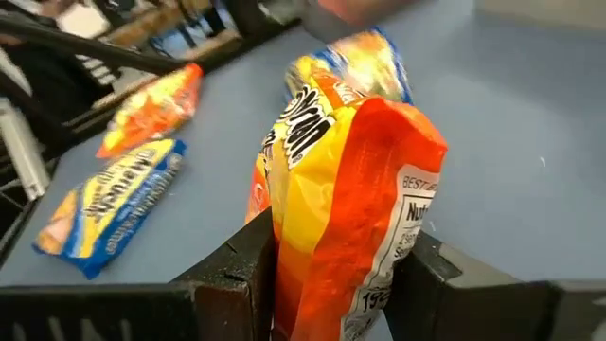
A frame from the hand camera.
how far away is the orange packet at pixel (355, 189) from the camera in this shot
6.2 cm

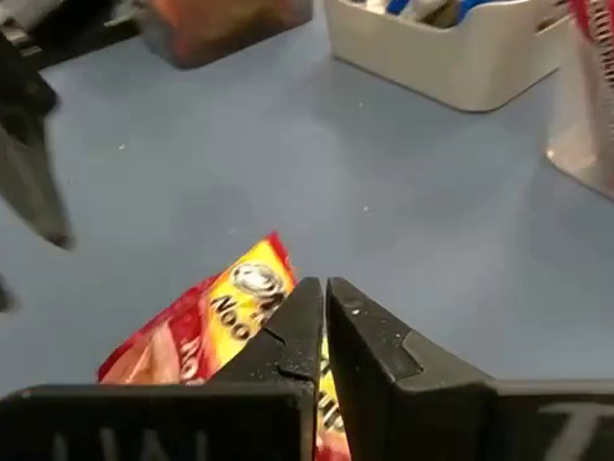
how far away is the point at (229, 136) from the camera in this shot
33.2 cm

